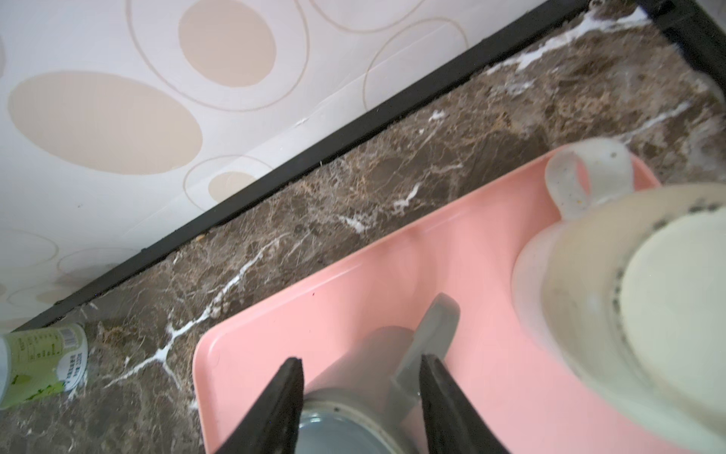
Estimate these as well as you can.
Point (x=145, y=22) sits 141 mm from the camera.
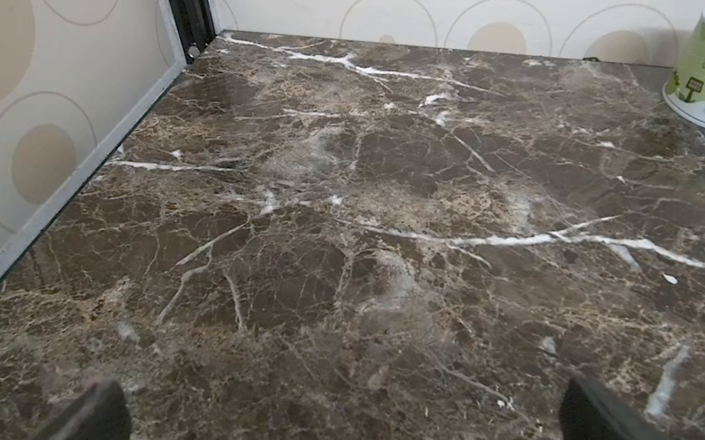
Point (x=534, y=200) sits 280 mm from the camera.
